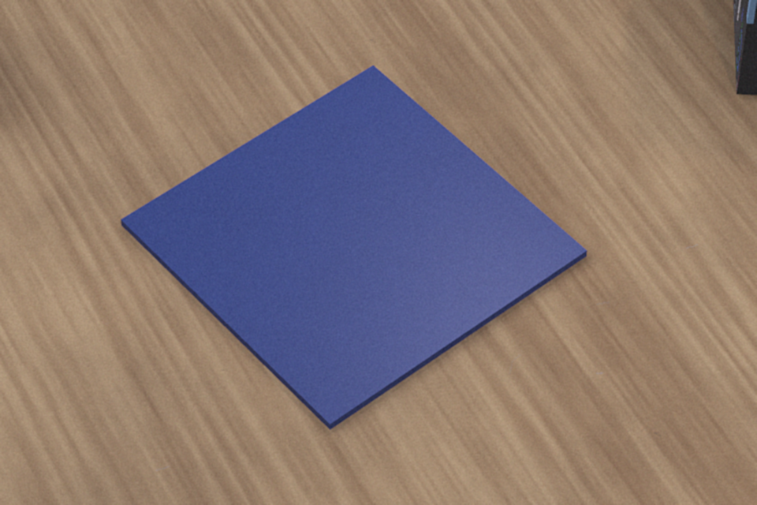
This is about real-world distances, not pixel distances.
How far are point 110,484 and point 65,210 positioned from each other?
0.11 meters

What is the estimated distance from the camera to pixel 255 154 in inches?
35.12

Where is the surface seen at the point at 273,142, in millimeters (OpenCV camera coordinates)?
(-35, -36, 895)

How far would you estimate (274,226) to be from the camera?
2.863ft

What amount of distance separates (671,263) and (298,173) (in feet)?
0.41

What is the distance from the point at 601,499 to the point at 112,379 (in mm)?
154

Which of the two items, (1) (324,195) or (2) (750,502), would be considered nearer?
(2) (750,502)

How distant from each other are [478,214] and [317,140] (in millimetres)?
61

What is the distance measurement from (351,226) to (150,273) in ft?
0.22

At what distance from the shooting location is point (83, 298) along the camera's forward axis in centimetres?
85.8

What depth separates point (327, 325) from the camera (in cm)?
84.7

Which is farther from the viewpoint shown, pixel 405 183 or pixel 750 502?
pixel 405 183

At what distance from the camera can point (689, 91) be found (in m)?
0.91

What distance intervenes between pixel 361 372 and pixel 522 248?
7.1 centimetres

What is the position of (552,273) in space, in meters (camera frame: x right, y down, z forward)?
(0.055, 0.007, 0.860)

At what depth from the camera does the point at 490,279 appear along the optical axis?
0.86m

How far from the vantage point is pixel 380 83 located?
0.91 metres

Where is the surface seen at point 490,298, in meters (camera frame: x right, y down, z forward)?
(0.035, 0.014, 0.854)

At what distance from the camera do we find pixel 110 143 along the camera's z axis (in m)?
0.90

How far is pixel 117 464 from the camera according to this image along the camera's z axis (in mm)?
817
